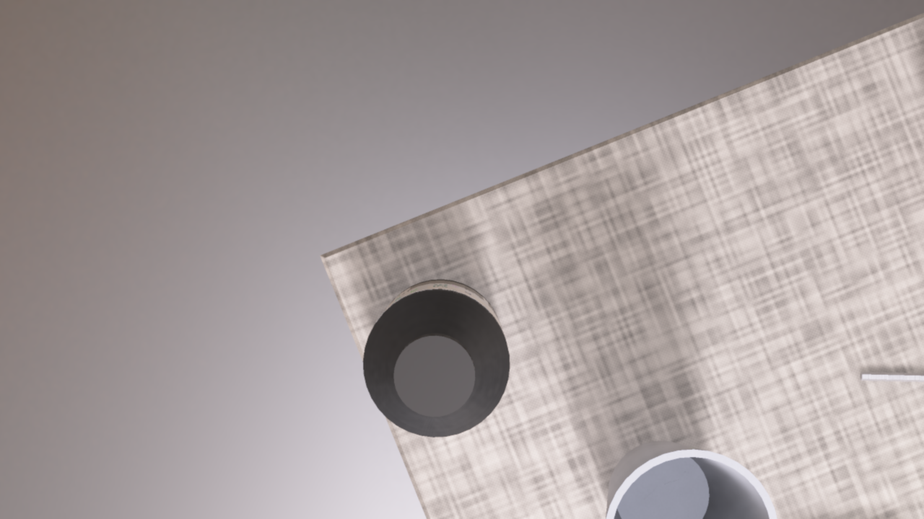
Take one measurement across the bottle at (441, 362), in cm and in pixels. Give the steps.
Real size ≈ 5.8 cm
Edge pixels: (380, 315), (497, 404)
Apparent size = √((497 - 380)² + (404 - 315)²) = 147 px
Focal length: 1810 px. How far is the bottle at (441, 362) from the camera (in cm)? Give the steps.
Distance = focal length × real size / apparent size = 1810 × 5.8 / 147 = 71.4 cm
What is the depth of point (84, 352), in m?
1.545
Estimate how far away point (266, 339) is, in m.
1.545
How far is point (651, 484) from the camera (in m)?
0.836
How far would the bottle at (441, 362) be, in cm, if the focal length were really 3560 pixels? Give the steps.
Distance = focal length × real size / apparent size = 3560 × 5.8 / 147 = 140.5 cm
